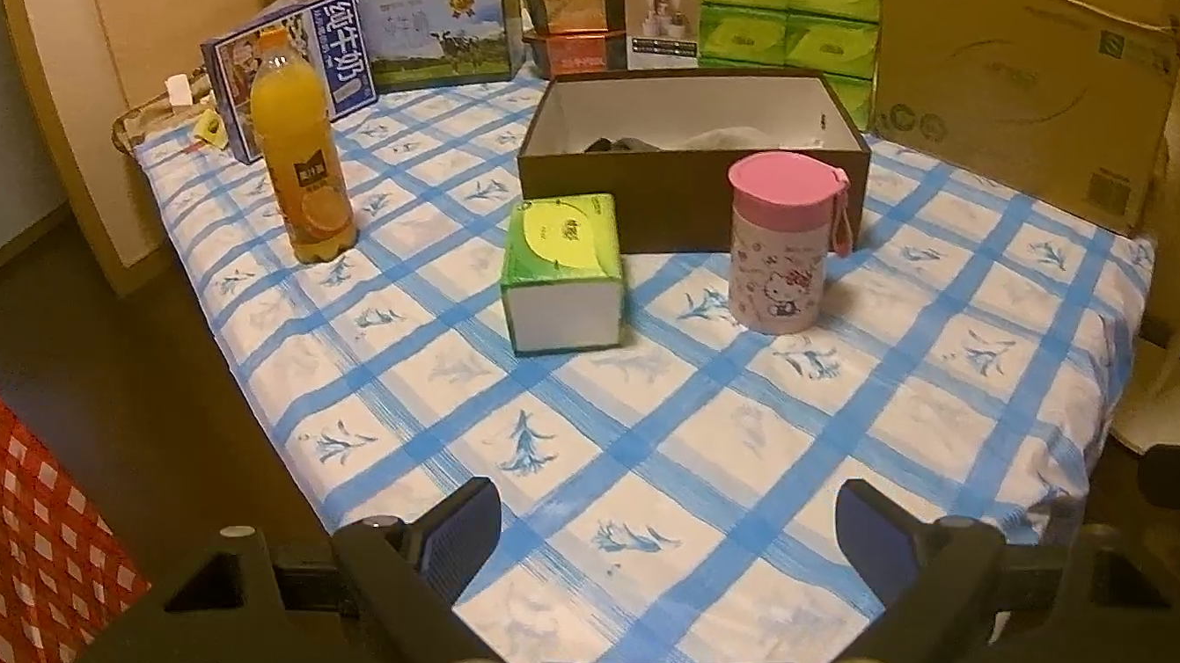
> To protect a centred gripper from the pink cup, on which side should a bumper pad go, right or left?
right
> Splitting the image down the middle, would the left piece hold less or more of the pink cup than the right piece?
less
